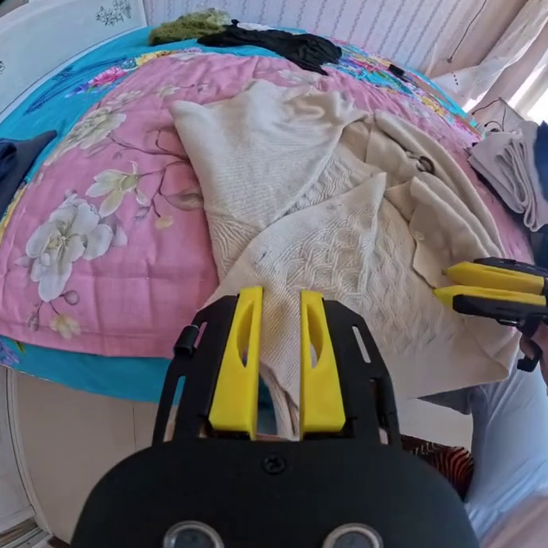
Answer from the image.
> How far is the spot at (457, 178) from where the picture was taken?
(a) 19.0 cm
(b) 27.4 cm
b
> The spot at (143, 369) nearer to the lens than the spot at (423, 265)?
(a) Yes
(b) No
a
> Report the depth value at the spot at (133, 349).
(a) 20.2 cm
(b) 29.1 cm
a
